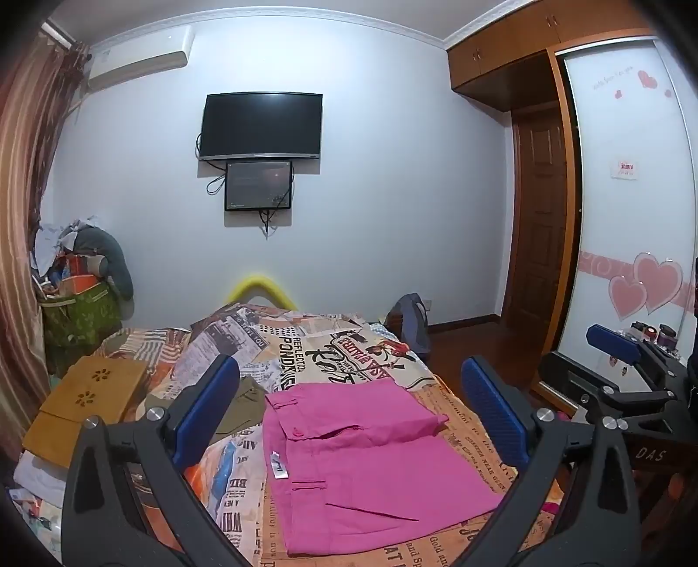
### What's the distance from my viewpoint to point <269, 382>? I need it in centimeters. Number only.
63.8

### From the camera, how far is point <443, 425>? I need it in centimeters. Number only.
48.2

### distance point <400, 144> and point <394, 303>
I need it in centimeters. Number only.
117.6

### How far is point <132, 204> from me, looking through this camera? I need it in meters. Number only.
1.244

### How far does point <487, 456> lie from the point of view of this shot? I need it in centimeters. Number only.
37.3

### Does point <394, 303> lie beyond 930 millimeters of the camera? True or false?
True

